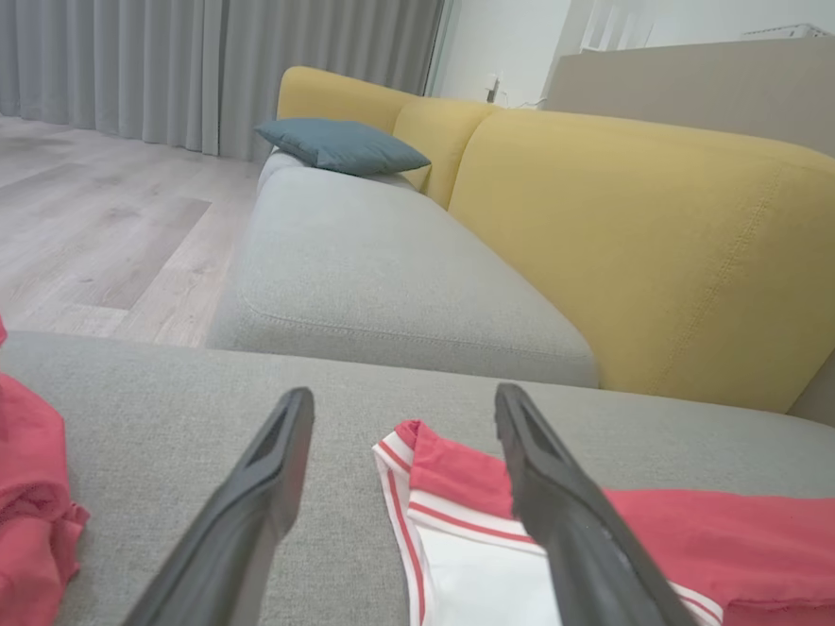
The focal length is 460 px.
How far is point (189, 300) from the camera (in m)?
1.240
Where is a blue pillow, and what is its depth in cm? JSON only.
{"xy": [340, 143], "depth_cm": 153.8}
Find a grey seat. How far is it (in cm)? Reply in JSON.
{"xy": [373, 273], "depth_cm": 67.4}
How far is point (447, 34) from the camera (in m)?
2.896
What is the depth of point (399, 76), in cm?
326.1
